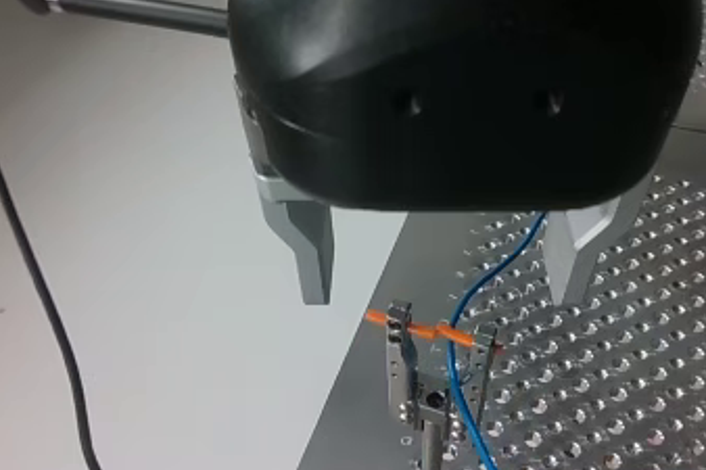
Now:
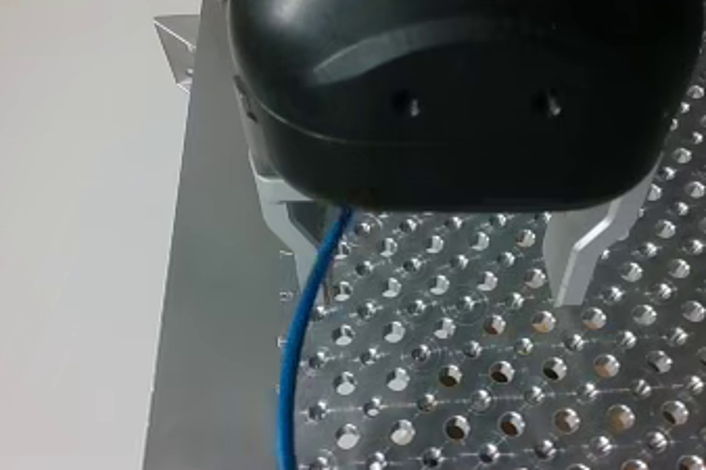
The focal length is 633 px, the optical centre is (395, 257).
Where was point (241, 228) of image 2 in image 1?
[429, 273]
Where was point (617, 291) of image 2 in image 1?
[680, 392]
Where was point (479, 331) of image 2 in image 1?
[569, 384]
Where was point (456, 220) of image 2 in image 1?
[576, 310]
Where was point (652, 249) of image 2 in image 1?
out of view
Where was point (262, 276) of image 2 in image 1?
[434, 305]
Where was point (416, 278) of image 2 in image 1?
[536, 338]
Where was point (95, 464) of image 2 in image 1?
[302, 382]
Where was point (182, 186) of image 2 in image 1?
[400, 237]
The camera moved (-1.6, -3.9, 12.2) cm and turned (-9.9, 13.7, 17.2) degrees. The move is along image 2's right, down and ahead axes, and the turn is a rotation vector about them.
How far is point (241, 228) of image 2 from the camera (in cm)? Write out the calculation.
In image 1: (429, 273)
Lens distortion: small
With the camera's turn undone = (429, 273) rotated by (9.9, -13.7, -17.2) degrees = (264, 175)
Parallax in y = 175 - 228 = -53 px
Pixels from centre = 175 - 257 = -82 px
Depth = (focal length * move down - pixels from centre * move ahead) / parallax = (633 * (-3.9) - (-82) * 12.2) / (-53) = (-2468.7 - (-1000.4)) / (-53) = -1468.3 / (-53) = 27.7 cm
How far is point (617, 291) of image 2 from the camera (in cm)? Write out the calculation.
In image 1: (680, 392)
Lens distortion: small
With the camera's turn undone = (680, 392) rotated by (9.9, -13.7, -17.2) degrees = (521, 215)
Parallax in x = 521 - 617 = -96 px
Pixels from centre = 521 - 395 = 126 px
Depth = (focal length * move right - pixels from centre * move ahead) / parallax = (633 * (-1.6) - 126 * 12.2) / (-96) = (-1012.8 - 1537.2) / (-96) = -2550 / (-96) = 26.6 cm
